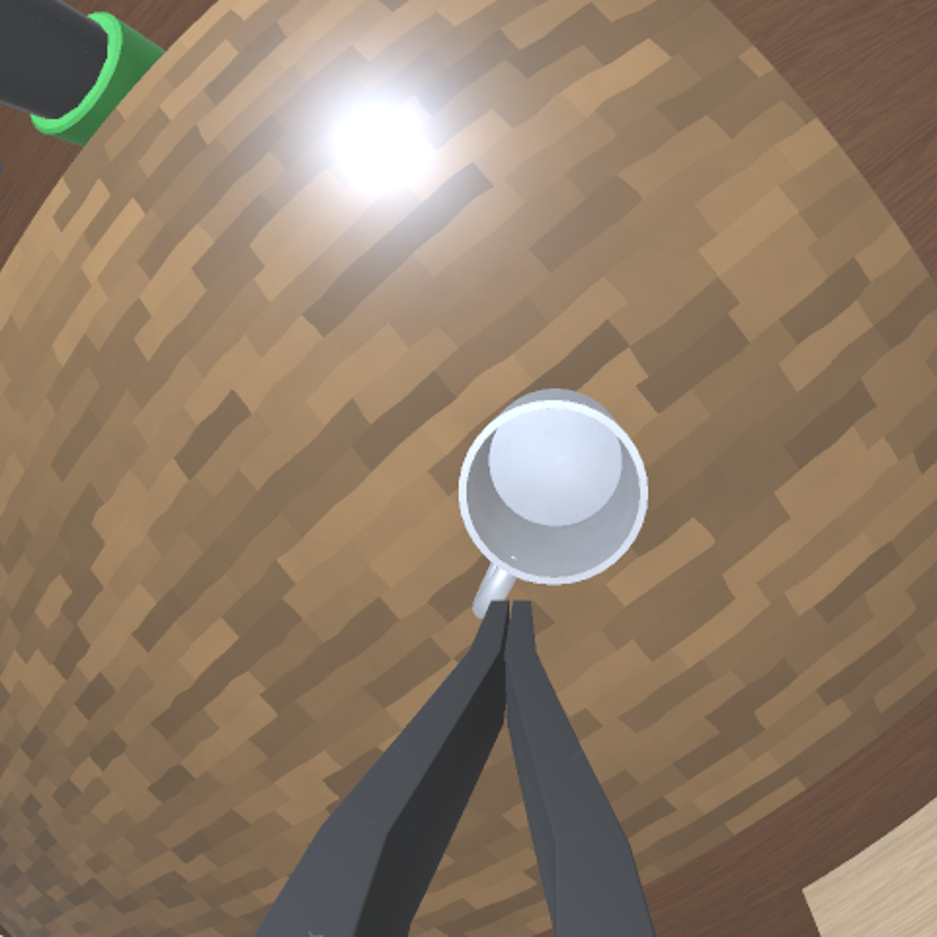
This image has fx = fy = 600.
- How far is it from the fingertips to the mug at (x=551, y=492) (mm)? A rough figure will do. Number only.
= 165
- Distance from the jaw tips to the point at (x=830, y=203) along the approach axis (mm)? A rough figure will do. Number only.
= 172
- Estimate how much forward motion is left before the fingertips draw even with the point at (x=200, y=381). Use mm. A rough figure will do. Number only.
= 173
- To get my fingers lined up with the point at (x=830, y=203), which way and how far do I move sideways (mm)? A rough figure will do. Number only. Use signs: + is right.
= 155
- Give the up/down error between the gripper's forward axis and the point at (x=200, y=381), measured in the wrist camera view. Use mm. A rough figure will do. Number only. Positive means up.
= 51
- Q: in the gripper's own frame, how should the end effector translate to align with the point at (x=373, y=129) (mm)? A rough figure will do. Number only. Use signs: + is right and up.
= [-85, 181]
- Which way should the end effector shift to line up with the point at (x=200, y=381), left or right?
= left
